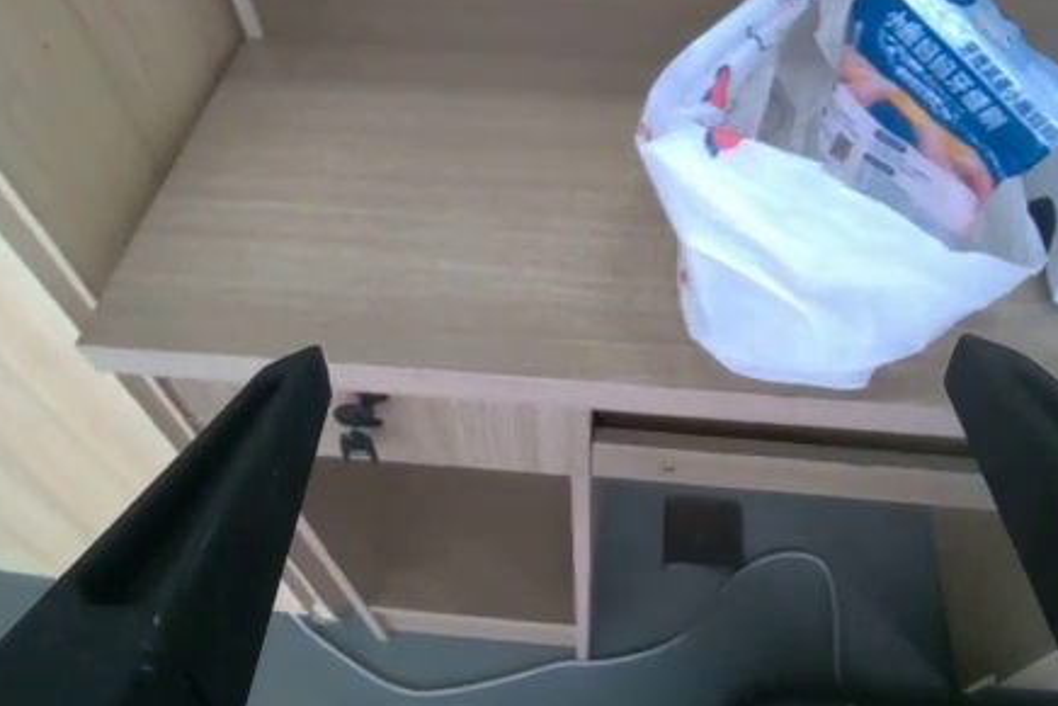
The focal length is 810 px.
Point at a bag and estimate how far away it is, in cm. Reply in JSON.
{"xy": [860, 107], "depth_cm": 45.2}
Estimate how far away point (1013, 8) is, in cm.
69.7
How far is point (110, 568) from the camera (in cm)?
8.6
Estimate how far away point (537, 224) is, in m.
0.547
